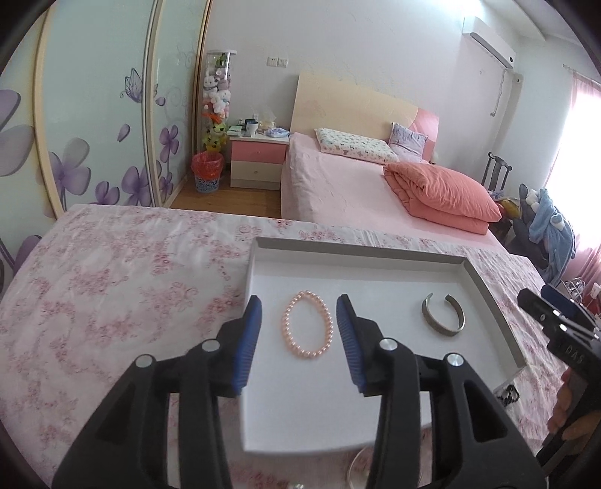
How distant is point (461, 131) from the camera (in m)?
1.92

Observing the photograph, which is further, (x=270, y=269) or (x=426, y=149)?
(x=426, y=149)

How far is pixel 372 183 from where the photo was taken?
1.32 m

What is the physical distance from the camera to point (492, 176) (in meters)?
1.80

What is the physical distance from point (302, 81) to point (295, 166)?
0.92m

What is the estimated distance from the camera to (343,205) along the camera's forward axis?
1052mm

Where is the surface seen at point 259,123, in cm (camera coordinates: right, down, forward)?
(-33.9, -102.3, 173.6)

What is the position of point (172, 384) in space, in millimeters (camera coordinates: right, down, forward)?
(-45, 49, 61)

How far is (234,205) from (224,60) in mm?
1208

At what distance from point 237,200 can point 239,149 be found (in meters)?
0.41

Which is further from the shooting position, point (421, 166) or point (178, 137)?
point (178, 137)

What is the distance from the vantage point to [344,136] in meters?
1.71

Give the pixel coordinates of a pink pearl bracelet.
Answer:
[308, 325]

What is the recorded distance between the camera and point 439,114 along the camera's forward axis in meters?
1.81

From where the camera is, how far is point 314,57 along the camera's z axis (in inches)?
58.60

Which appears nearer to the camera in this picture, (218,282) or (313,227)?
(218,282)

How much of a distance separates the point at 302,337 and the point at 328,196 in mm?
955

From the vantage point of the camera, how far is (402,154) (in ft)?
5.92

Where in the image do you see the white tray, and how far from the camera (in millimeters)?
(361, 254), 274 millimeters
